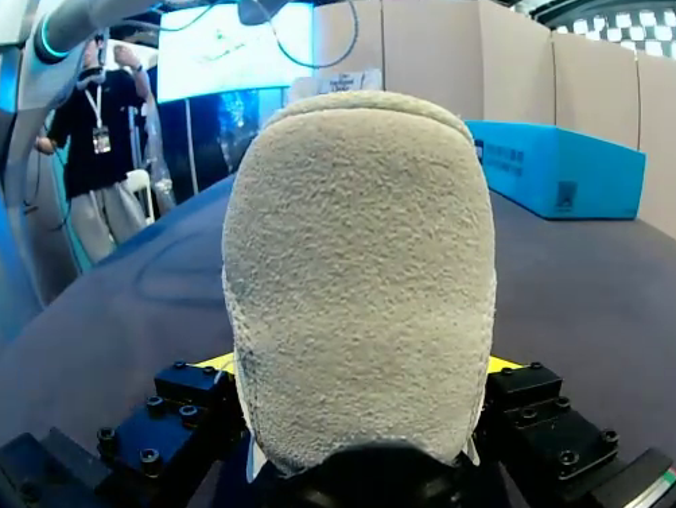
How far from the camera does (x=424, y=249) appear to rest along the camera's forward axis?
0.06m

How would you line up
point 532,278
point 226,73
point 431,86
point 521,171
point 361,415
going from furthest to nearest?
point 431,86 → point 226,73 → point 521,171 → point 532,278 → point 361,415

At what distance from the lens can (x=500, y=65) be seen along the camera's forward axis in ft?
4.35

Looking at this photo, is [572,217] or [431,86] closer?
[572,217]

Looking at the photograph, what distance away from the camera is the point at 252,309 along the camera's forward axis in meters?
0.07

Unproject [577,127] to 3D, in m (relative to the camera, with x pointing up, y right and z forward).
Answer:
(0.994, 1.854, 1.461)

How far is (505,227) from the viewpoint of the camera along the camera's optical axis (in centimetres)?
32.1

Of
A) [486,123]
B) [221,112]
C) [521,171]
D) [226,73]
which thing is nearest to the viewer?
[521,171]

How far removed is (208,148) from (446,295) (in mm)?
2231

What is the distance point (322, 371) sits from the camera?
0.06 m

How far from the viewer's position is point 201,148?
1.86 m

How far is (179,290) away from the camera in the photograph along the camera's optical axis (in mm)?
225

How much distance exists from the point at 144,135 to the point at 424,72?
7.504 ft

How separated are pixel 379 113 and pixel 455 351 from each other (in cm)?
5.8

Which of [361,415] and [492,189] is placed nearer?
[361,415]

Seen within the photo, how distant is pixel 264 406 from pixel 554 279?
0.25 metres

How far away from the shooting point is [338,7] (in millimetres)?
1443

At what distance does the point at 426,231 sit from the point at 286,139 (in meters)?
0.04

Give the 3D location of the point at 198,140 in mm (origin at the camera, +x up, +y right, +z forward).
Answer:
(829, -1054, 1815)

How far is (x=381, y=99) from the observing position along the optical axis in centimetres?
6.1

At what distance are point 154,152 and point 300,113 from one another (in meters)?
2.57

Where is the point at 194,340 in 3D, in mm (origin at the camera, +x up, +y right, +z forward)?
(-58, -97, 168)
